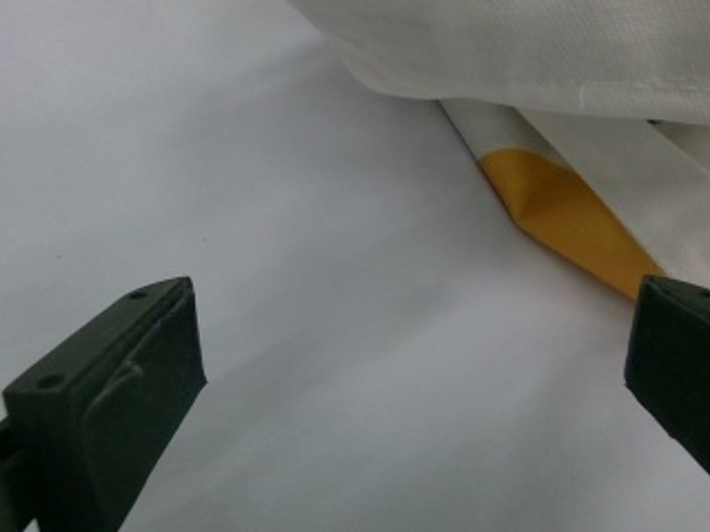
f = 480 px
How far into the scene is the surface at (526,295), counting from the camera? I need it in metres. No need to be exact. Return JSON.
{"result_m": 0.17}
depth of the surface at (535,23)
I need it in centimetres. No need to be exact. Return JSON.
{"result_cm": 9}
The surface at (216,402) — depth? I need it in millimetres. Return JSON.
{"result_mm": 135}
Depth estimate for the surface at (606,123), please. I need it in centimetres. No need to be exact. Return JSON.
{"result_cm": 14}
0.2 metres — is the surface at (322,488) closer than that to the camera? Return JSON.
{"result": true}
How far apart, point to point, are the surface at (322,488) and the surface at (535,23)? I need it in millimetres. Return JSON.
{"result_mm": 125}
